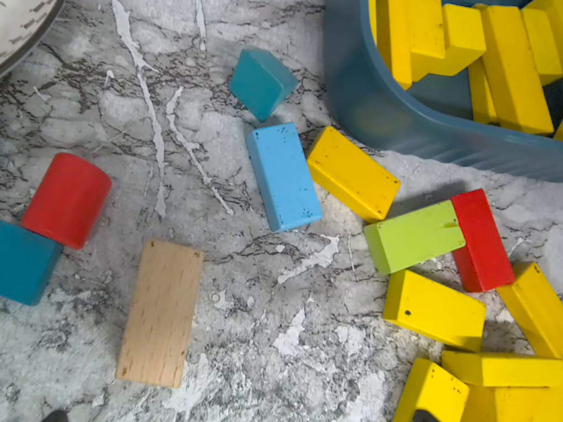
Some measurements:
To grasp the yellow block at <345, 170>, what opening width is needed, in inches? 1.3
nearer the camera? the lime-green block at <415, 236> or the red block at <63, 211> red block
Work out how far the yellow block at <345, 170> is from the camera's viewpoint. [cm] 22.3
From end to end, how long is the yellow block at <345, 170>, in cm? 5.8
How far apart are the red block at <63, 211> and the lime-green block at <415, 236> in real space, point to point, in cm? 19.6
